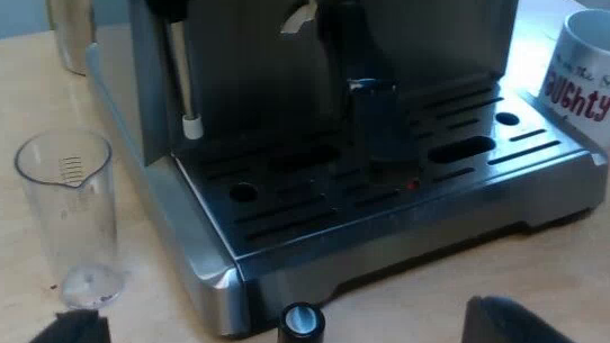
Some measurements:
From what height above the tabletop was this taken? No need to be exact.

0.36 meters.

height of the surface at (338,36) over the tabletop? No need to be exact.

0.20 meters.

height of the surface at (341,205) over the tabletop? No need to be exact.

0.06 meters.

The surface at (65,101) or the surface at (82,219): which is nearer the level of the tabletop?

The surface at (65,101).

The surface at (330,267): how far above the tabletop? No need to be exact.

0.04 meters.

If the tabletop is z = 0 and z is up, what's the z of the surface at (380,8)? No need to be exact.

0.14 meters.

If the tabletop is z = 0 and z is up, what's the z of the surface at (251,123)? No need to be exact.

0.07 meters.

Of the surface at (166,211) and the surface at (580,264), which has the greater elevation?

The surface at (166,211).

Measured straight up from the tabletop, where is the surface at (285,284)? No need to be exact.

0.04 meters.

